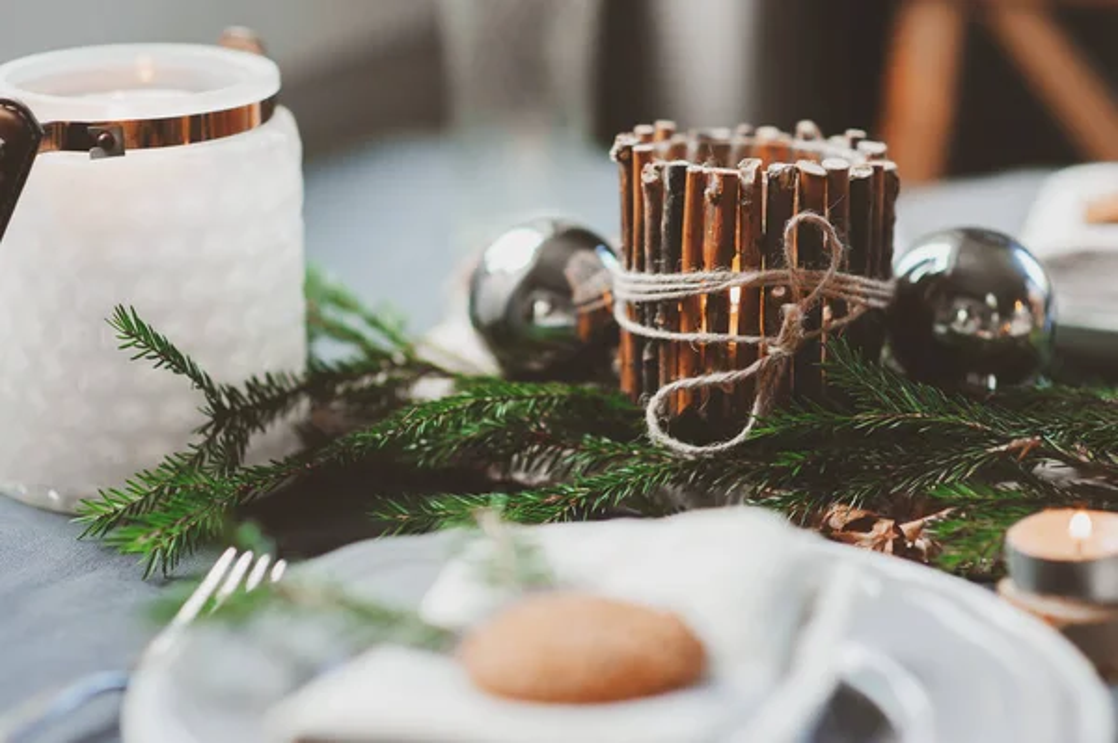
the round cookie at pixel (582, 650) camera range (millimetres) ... 543
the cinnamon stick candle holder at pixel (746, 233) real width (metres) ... 0.11
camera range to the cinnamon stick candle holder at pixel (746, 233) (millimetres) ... 697
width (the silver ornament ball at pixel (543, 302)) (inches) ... 2
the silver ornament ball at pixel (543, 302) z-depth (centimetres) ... 77
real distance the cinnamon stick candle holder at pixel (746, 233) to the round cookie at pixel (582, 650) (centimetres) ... 20
